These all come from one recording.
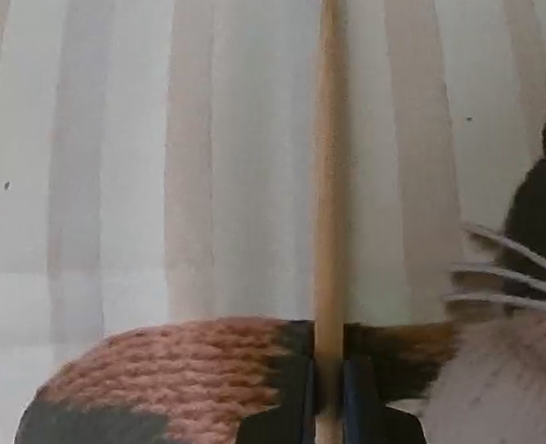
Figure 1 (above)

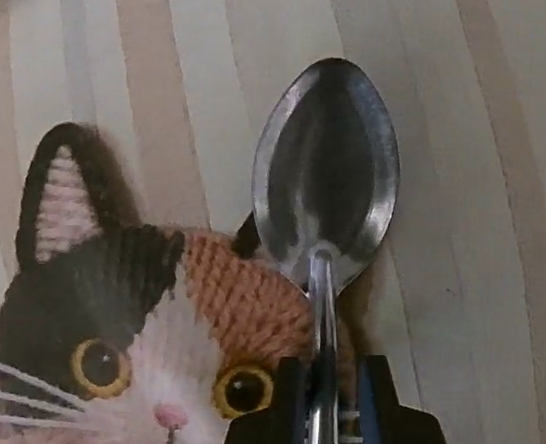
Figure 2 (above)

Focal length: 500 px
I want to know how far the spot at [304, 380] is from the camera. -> 0.107 meters.
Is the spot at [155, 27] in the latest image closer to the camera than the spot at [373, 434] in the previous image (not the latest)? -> Nope.
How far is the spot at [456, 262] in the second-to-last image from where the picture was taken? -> 0.118 meters.
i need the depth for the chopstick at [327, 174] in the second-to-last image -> 0.124 meters.
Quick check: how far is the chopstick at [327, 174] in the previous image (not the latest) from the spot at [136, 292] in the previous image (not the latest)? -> 0.057 meters.
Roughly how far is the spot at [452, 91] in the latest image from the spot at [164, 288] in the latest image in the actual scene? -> 0.086 meters.
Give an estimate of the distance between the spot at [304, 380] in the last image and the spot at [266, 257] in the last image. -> 0.029 meters.
